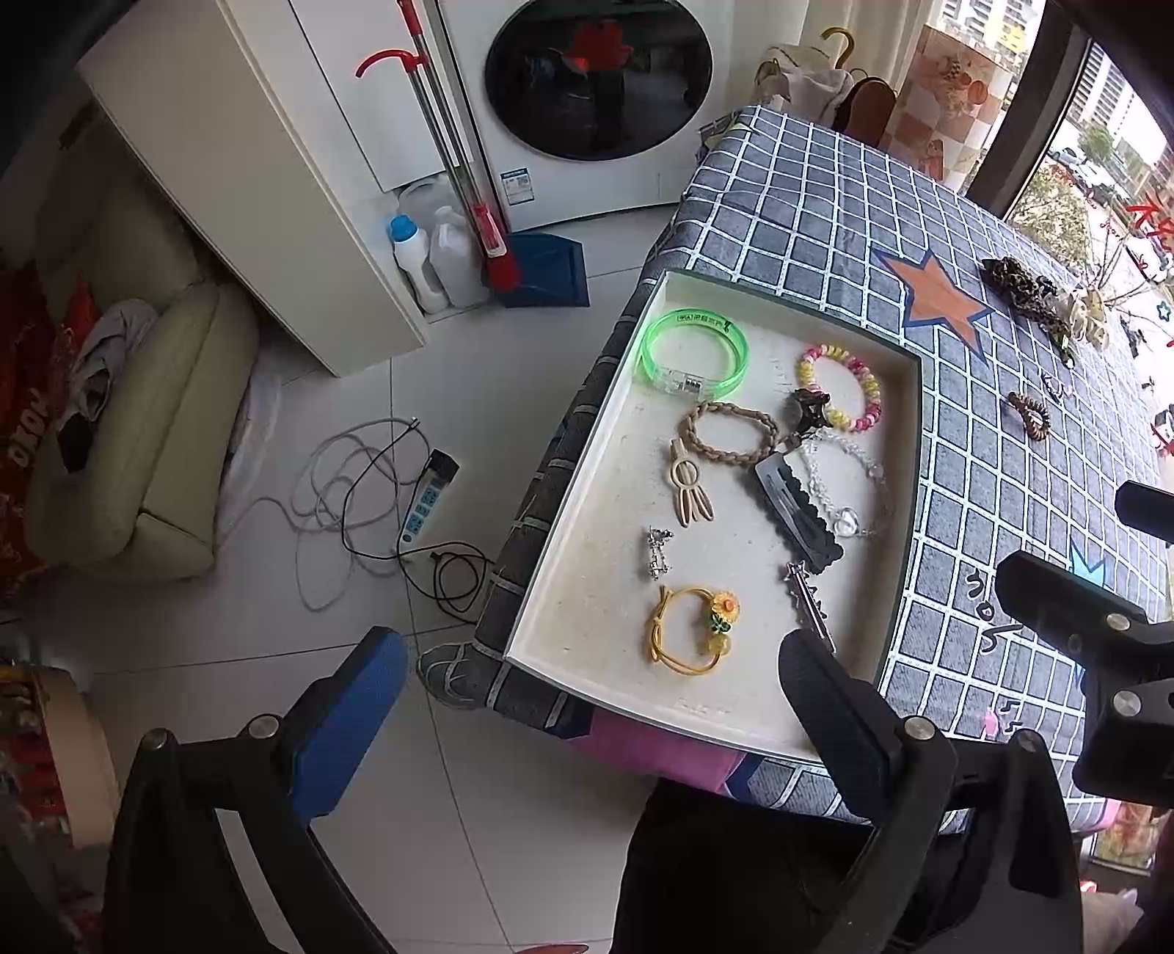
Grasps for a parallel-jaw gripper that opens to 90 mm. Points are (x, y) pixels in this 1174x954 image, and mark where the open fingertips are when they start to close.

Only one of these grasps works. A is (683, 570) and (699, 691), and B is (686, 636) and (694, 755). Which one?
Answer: A

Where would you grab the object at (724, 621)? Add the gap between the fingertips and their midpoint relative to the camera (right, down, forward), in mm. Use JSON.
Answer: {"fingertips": [[679, 698], [707, 564]], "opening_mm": 82, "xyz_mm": [60, 76, 255]}

